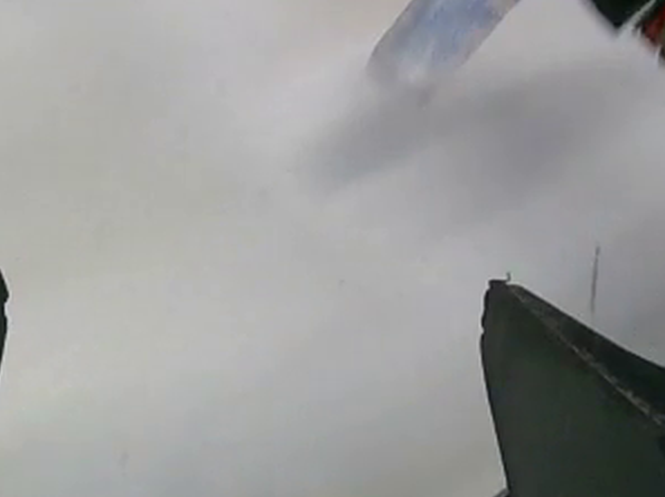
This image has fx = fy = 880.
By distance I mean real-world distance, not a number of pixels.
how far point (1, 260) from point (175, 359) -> about 90 millimeters
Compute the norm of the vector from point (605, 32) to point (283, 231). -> about 316 millimeters
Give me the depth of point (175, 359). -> about 404 millimeters
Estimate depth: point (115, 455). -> about 379 millimeters
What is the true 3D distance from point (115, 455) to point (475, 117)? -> about 296 millimeters
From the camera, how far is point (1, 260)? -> about 376 millimeters
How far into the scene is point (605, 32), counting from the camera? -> about 628 millimeters
